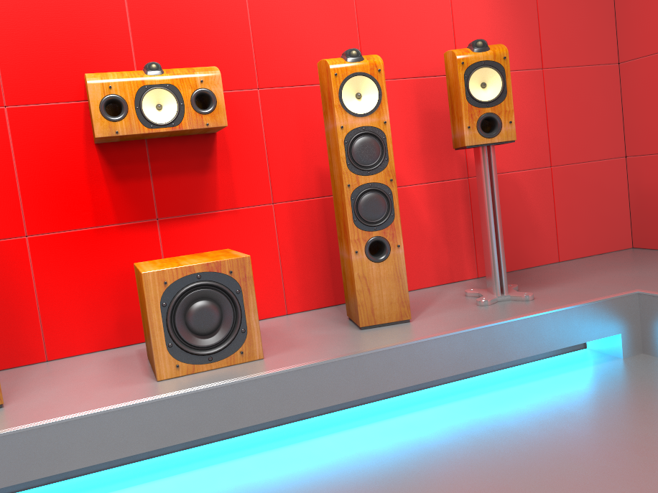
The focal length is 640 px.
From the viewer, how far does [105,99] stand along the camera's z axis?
7.53 feet

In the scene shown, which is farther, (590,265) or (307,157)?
(590,265)

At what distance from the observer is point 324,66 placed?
240 cm

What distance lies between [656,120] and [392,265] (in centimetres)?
180

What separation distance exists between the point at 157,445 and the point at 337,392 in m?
0.58

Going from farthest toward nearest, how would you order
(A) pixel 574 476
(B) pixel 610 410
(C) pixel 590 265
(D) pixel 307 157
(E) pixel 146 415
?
(C) pixel 590 265 → (D) pixel 307 157 → (B) pixel 610 410 → (E) pixel 146 415 → (A) pixel 574 476

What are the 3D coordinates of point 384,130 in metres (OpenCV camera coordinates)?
(0.21, -0.43, 2.36)

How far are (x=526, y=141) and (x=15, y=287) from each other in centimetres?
245

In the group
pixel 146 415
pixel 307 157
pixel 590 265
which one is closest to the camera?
pixel 146 415

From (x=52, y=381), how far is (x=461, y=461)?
1398 mm

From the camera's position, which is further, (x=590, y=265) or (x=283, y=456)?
(x=590, y=265)

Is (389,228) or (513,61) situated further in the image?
(513,61)

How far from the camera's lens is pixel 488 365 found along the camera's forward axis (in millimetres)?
2289

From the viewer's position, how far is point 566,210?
3.35 meters

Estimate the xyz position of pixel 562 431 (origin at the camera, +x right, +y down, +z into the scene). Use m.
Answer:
(0.70, 0.55, 1.93)

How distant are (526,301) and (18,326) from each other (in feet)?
6.56

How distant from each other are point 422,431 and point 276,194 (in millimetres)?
1226

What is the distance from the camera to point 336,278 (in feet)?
9.57

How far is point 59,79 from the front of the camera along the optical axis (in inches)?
96.5

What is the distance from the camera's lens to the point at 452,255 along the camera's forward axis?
313cm

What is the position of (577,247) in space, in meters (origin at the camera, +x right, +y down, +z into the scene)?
(1.31, 0.00, 3.39)

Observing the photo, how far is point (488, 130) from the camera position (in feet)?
9.01

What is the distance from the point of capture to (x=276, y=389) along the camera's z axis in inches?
79.2
